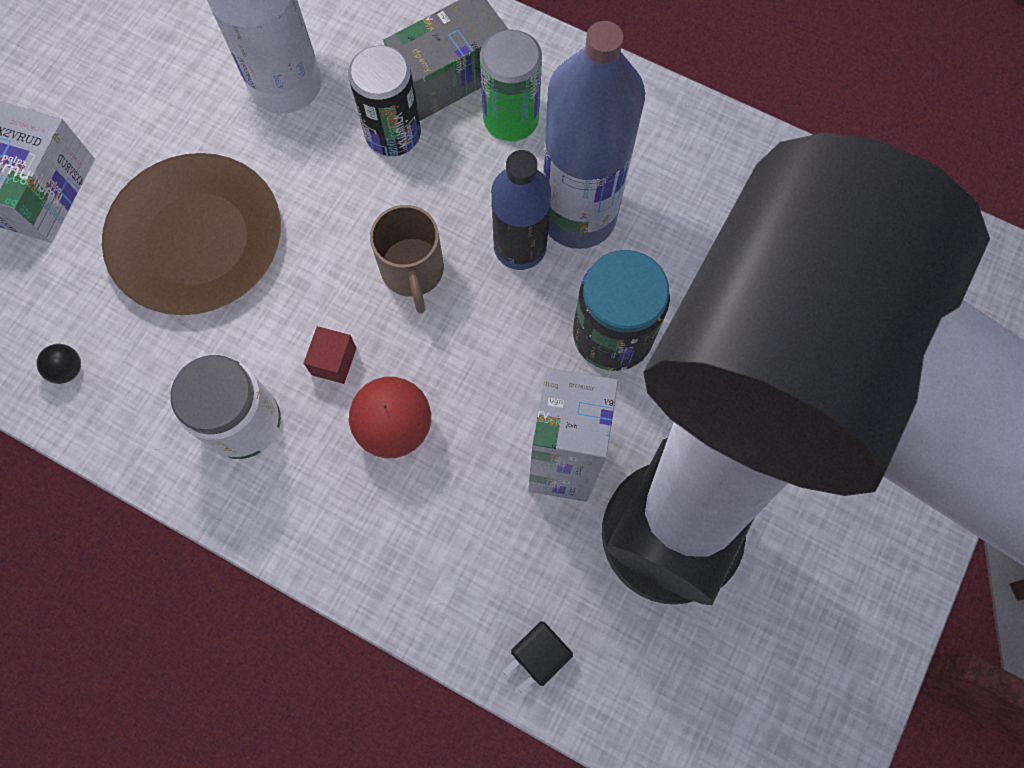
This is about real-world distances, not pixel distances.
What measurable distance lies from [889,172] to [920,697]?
5.262 feet

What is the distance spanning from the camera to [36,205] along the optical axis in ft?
3.28

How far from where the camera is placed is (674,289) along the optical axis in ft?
3.38

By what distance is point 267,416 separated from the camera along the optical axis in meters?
0.93

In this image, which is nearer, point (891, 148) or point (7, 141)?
point (891, 148)

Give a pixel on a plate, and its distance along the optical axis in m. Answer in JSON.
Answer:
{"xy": [191, 234], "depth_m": 1.044}

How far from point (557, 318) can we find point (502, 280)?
2.98 inches

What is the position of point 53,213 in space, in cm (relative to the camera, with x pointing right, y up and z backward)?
(-51.1, 19.0, -103.1)

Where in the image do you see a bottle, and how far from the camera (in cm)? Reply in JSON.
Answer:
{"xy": [591, 137], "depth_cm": 82.4}

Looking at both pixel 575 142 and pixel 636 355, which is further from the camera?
pixel 636 355

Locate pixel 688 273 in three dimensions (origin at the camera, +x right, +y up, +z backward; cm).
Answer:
(19.7, 12.4, -103.4)

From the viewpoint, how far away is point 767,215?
15.04 inches

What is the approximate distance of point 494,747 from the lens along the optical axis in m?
1.68

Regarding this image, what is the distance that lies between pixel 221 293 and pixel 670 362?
29.50 inches

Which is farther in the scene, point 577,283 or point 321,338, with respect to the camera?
point 577,283

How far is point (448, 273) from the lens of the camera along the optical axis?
103.5 cm

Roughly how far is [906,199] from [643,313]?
51.8 cm

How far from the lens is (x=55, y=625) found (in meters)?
1.74

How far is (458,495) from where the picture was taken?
0.96 metres
